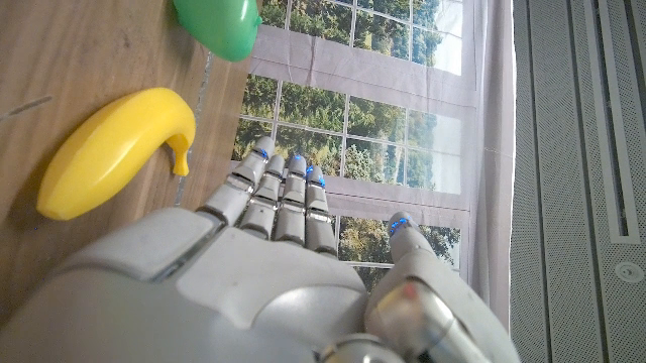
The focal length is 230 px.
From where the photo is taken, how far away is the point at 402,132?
2.284ft

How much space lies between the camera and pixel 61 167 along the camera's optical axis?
0.115m

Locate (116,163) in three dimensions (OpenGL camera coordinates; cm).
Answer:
(-12.2, 1.4, -13.1)

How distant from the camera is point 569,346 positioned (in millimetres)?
1048

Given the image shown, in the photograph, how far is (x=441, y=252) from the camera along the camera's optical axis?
684 millimetres

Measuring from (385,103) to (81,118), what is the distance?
678 millimetres

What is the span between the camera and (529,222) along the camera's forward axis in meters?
1.286

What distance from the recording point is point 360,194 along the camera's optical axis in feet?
2.113

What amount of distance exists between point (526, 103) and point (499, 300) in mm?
1295

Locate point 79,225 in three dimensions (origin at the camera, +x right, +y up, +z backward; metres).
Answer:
(-0.162, -0.022, -0.148)

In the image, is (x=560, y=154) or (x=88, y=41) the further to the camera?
(x=560, y=154)

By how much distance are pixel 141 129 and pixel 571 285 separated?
1647mm

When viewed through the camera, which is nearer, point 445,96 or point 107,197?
point 107,197

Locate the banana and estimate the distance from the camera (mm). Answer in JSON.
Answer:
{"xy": [110, 151], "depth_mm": 129}

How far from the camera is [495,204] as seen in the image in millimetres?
723

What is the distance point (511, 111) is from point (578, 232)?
0.791 m

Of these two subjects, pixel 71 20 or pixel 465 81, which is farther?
pixel 465 81

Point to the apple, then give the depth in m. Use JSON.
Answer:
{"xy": [217, 25], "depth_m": 0.213}

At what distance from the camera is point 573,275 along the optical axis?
107.2 centimetres
